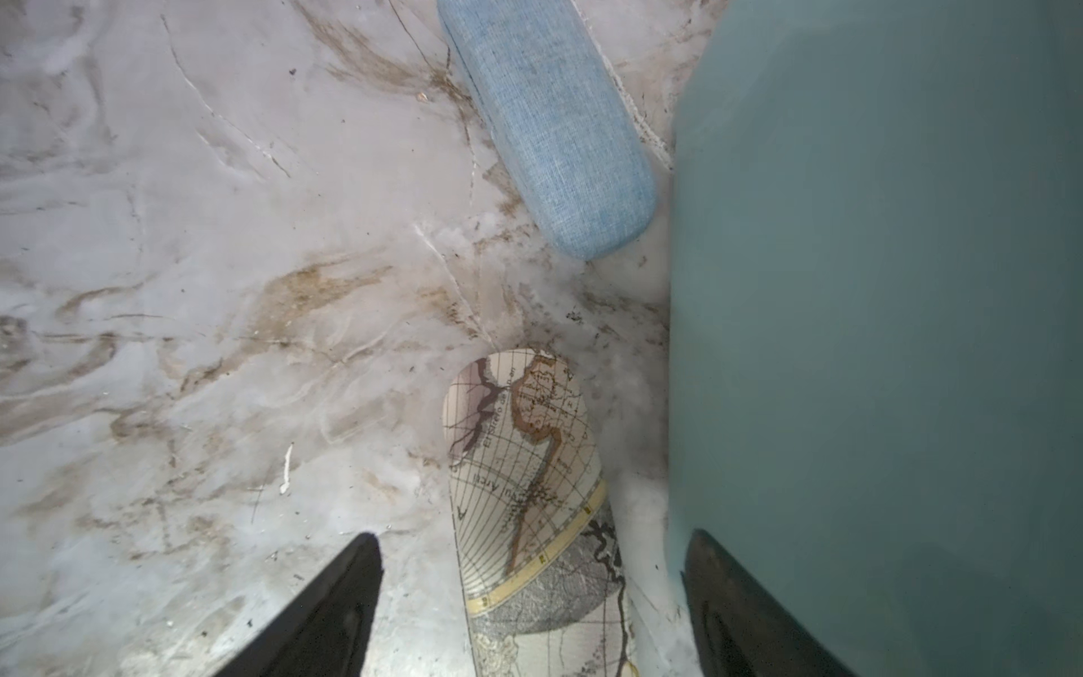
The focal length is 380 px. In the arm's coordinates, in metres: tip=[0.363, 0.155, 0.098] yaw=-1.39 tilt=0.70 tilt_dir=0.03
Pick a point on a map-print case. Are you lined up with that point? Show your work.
Map-print case: at (528, 480)
Where the gripper would land if lowered straight down: (520, 515)
Offset right in the image ≈ 0.003 m
Offset up in the image ≈ 0.012 m
Image right, in the arm's axes = (cos(yaw), sin(yaw)) = (cos(-1.39), sin(-1.39)) = (0.180, -0.984)
Image up, in the arm's axes = (-sin(yaw), cos(yaw)) = (0.984, 0.180)
Move = offset right · image right + offset up · image up = 0.003 · (0.180, -0.984) + 0.012 · (0.984, 0.180) = (0.012, -0.001) m
Target = tip + move = (0.363, 0.155) + (0.012, -0.001) = (0.375, 0.154) m
Length of the move = √(0.012² + (-0.001)²) = 0.012 m
Lined up (within 0.02 m)? 0.012 < 0.02, so yes
